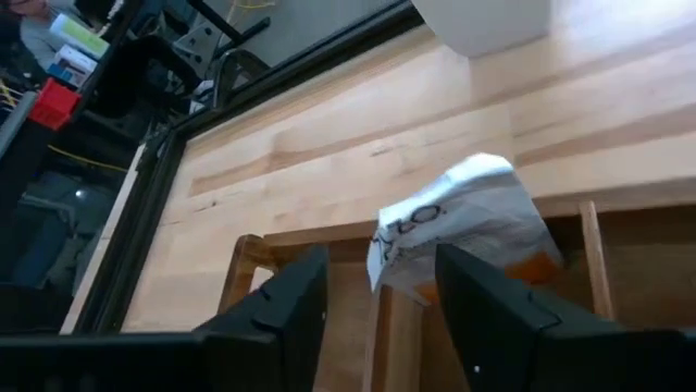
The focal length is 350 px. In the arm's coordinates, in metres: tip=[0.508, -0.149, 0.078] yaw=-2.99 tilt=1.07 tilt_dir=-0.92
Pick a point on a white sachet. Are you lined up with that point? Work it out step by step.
White sachet: at (462, 235)
Where the gripper would land if lowered straight down: (393, 260)
Error right in the picture ≈ 0.021 m
Error up in the picture ≈ 0.005 m
Picture right, in the arm's axes = (cos(yaw), sin(yaw)) = (cos(-2.99), sin(-2.99)) = (-0.989, -0.151)
Picture up, in the arm's axes = (-sin(yaw), cos(yaw)) = (0.151, -0.989)
Move = error right × picture right + error up × picture up = 0.021 × (-0.989, -0.151) + 0.005 × (0.151, -0.989) = (-0.020, -0.008) m
Target = tip + move = (0.508, -0.149) + (-0.020, -0.008) = (0.488, -0.157) m
Distance to move = √((-0.020)² + (-0.008)²) = 0.022 m
Lined up (within 0.02 m)? 0.022 ≥ 0.02, so no
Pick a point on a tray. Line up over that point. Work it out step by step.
Tray: at (253, 261)
Where the gripper would land if lowered straight down: (393, 260)
Error right in the picture ≈ -0.100 m
Error up in the picture ≈ 0.026 m
Picture right, in the arm's axes = (cos(yaw), sin(yaw)) = (cos(-2.99), sin(-2.99)) = (-0.989, -0.151)
Picture up, in the arm's axes = (-sin(yaw), cos(yaw)) = (0.151, -0.989)
Move = error right × picture right + error up × picture up = -0.100 × (-0.989, -0.151) + 0.026 × (0.151, -0.989) = (0.103, -0.011) m
Target = tip + move = (0.508, -0.149) + (0.103, -0.011) = (0.611, -0.160) m
Distance to move = √(0.103² + (-0.011)²) = 0.104 m
Already lined up (within 0.02 m)? 0.104 ≥ 0.02, so no
